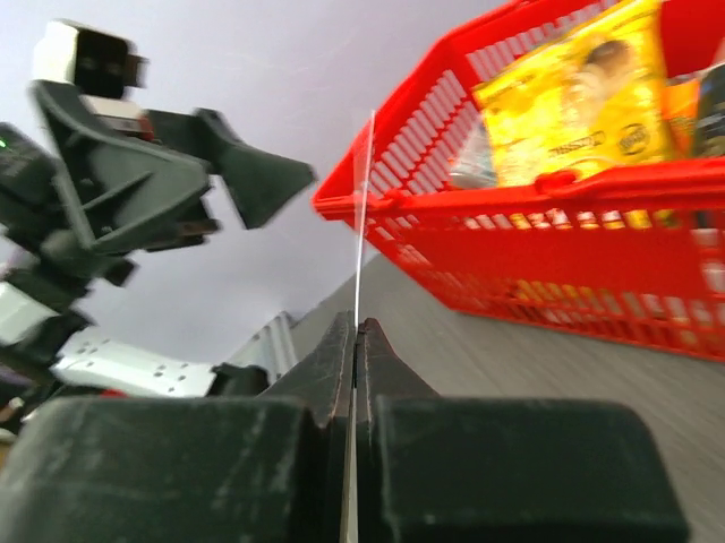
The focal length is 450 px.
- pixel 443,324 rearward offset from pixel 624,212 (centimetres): 34.1
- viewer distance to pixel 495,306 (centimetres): 48.9
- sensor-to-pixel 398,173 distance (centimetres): 54.5
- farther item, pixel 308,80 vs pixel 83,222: pixel 308,80
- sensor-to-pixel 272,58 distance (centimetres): 68.8
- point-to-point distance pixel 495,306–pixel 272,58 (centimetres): 51.0
